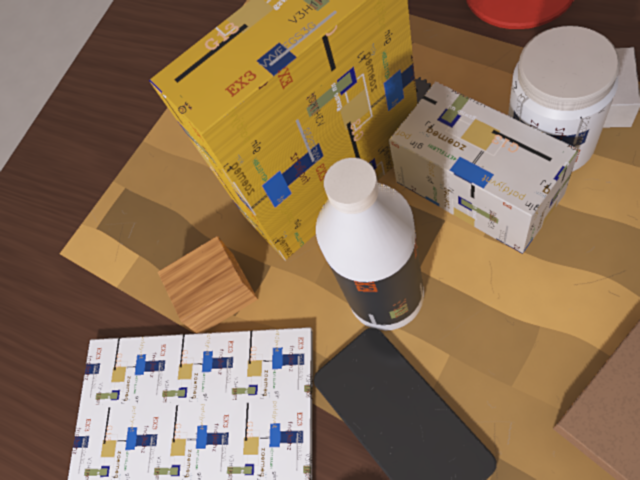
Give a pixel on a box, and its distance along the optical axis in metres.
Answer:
(481, 165), 0.478 metres

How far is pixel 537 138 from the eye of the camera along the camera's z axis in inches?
18.81

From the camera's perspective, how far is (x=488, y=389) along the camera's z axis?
1.575ft

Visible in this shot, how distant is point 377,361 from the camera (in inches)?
19.60

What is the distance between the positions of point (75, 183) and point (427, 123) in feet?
1.225

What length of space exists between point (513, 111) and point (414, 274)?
6.54 inches

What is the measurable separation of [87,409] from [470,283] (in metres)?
0.343

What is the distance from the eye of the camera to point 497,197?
1.526 ft

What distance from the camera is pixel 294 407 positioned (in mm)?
495

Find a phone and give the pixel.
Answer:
(400, 414)

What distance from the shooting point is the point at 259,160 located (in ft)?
1.420

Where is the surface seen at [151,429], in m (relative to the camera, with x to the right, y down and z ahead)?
(-0.139, 0.157, 0.511)

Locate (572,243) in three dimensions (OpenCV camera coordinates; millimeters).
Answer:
(210, 3, 514)

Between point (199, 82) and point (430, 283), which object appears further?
point (430, 283)

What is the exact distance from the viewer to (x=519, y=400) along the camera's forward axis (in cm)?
47.2

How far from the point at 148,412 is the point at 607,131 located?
46.6 cm

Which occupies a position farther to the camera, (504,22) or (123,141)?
(123,141)

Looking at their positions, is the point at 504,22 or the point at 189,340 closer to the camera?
the point at 189,340

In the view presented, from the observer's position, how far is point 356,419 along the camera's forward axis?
483 millimetres
